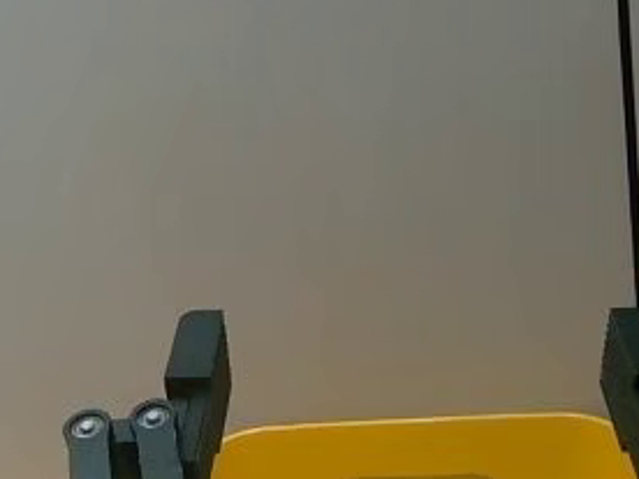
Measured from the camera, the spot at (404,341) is 403 millimetres away.
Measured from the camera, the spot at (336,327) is 406 millimetres away.
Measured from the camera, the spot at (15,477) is 483 millimetres away.
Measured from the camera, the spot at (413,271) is 386 millimetres away.
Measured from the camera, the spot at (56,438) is 466 millimetres away.
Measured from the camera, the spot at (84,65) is 372 millimetres away.
